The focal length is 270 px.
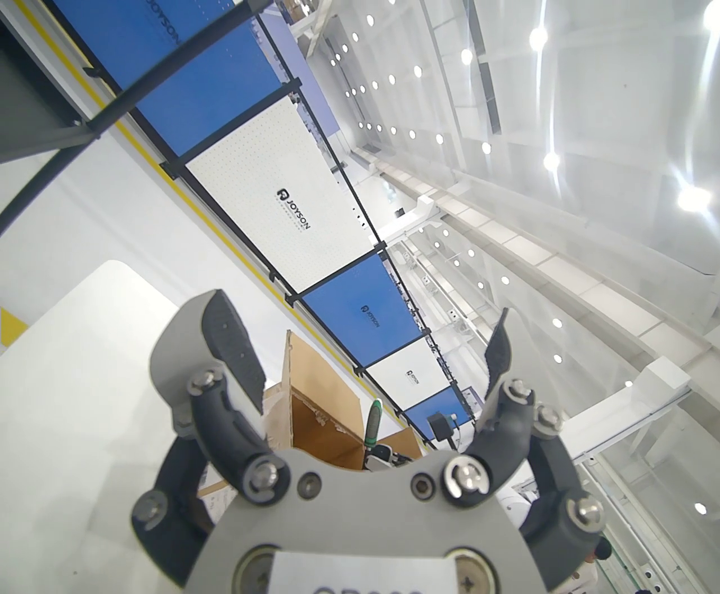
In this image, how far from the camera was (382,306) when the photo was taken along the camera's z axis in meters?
3.184

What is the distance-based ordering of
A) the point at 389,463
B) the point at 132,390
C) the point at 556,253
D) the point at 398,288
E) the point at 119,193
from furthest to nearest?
the point at 556,253
the point at 398,288
the point at 119,193
the point at 389,463
the point at 132,390

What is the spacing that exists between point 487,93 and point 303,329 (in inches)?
354.25

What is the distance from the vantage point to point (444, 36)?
750.9 cm

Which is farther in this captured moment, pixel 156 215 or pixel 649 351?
pixel 649 351

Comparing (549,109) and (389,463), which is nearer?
(389,463)

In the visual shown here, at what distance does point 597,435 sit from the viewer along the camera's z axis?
242.15 inches

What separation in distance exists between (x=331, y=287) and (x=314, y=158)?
1.254m

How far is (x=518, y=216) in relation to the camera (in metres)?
9.078

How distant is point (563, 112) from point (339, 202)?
24.313ft

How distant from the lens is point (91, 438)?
11.90 inches

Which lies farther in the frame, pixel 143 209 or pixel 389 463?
pixel 143 209

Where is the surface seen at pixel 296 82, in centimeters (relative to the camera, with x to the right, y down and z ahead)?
(-50.9, -154.4, 186.2)

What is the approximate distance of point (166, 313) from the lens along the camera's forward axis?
1.658ft

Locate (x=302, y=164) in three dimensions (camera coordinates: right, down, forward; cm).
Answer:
(-53.1, -109.0, 217.5)

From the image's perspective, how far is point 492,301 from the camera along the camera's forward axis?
10.784 meters

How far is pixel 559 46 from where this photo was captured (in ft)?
17.934

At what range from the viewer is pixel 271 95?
1.879 metres

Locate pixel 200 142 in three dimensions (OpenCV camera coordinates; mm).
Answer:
(-1246, -1160, 1934)

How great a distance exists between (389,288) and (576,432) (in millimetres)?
6898

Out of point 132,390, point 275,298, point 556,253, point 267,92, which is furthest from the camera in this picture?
point 556,253

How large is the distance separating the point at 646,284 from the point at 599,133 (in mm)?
4130

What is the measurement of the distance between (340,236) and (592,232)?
819.2cm
